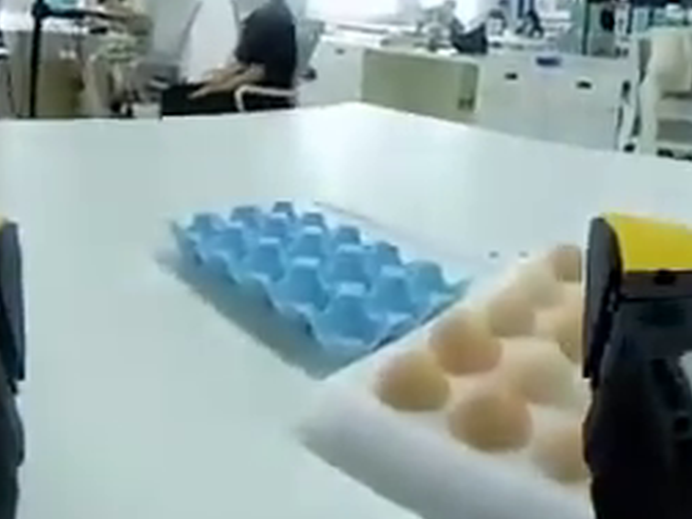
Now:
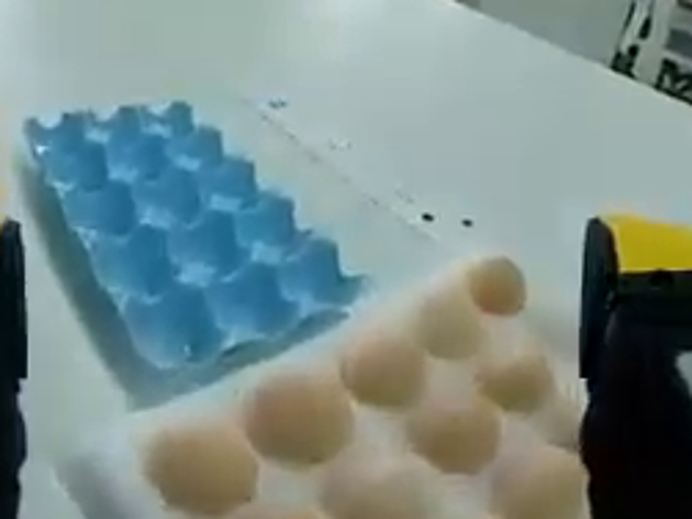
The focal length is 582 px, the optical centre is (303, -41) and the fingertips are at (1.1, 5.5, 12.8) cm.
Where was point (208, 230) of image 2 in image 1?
[345, 265]
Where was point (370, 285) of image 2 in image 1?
[474, 282]
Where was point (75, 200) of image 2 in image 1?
[235, 261]
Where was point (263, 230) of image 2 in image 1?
[384, 262]
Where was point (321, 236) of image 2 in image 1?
[426, 261]
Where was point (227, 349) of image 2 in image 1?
[391, 327]
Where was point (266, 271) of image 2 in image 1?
[397, 283]
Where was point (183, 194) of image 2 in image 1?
[312, 250]
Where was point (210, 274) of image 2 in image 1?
[360, 288]
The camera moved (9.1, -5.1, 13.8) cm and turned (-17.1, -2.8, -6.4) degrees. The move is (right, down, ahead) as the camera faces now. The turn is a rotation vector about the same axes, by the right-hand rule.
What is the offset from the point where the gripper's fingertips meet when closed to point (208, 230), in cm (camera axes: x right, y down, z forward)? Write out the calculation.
Match in image 1: (345, 265)
Lens distortion: too large to triangulate
Depth by eye ≈ 32.1 cm
Right of the camera ≈ -5.7 cm
Down from the camera ≈ 16.3 cm
From the fingertips = (right, down, depth) - fingertips = (-5.7, 16.3, 32.1) - (1.1, 5.5, 12.8) = (-6.8, 10.8, 19.3) cm
Would closing now pinch that exact spot? no
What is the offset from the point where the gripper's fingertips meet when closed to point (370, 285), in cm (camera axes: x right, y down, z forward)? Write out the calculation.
Match in image 1: (474, 282)
Lens distortion: too large to triangulate
Depth by eye ≈ 30.6 cm
Right of the camera ≈ 4.0 cm
Down from the camera ≈ 19.4 cm
From the fingertips = (right, down, depth) - fingertips = (4.0, 19.4, 30.6) - (1.1, 5.5, 12.8) = (2.9, 13.9, 17.8) cm
Would closing now pinch that exact spot? no
